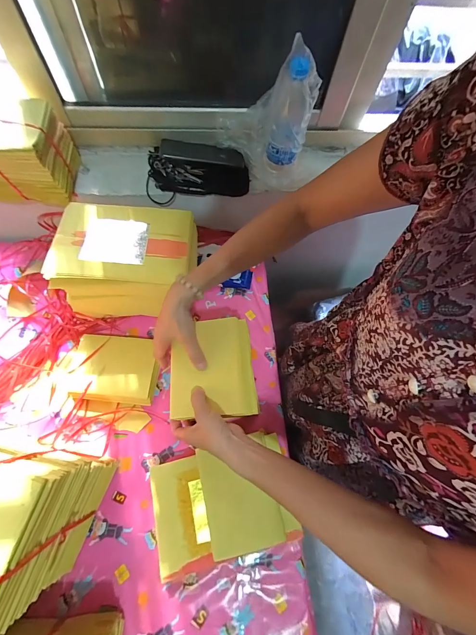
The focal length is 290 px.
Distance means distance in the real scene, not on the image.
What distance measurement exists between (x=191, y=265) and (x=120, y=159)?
319mm

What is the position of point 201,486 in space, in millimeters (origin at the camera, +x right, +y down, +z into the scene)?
(-62, 287, 508)

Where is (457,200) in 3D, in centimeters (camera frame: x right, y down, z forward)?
(15.1, -8.1, 19.7)

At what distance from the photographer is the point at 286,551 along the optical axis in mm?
502

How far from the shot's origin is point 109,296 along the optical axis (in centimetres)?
54.4

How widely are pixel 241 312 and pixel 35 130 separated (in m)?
0.496

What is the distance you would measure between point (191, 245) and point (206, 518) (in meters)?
0.470

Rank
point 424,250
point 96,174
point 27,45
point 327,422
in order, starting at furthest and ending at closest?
point 96,174 > point 27,45 > point 327,422 > point 424,250

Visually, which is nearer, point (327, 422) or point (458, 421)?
point (458, 421)

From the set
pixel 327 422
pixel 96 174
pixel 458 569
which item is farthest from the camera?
pixel 96 174

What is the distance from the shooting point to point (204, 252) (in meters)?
0.691

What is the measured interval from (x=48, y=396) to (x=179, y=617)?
433 millimetres

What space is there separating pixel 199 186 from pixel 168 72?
29.4 centimetres

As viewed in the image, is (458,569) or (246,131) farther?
(246,131)

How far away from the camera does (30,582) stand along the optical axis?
35.2cm

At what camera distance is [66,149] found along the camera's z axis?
557 millimetres

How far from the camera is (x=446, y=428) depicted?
0.200m

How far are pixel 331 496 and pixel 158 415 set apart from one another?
1.169 ft

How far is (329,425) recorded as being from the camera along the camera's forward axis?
42.1 centimetres

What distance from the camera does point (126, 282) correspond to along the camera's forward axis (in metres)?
0.504

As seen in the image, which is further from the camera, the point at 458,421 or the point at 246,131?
the point at 246,131

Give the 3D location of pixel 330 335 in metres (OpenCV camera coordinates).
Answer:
(0.119, 0.023, 0.375)

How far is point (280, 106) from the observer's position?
1.633ft
